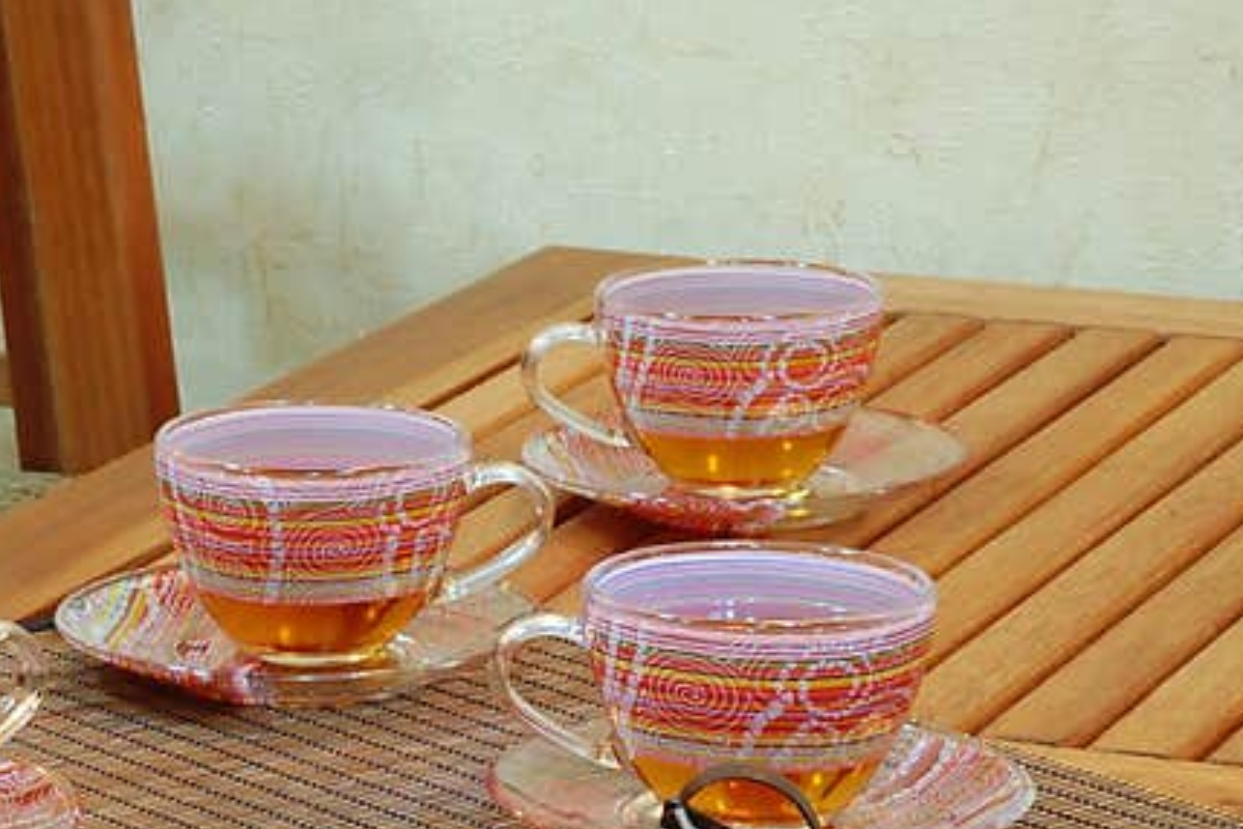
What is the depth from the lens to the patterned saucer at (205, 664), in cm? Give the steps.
Edge pixels: (51, 619), (493, 649)
Actual size across the line of sight ≈ 12.8 cm
Size in the image = √((493 - 51)² + (649 - 619)²) = 443 px
Focal length ≈ 6140 px
Distance from the camera = focal length × actual size / size in the image = 6140 × 12.8 / 443 = 177.4 cm
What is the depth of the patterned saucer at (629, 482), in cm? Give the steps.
Edge pixels: (526, 468), (964, 443)
Actual size across the line of sight ≈ 13.8 cm
Size in the image = √((964 - 526)² + (468 - 443)²) = 439 px
Distance from the camera = focal length × actual size / size in the image = 6140 × 13.8 / 439 = 193.0 cm
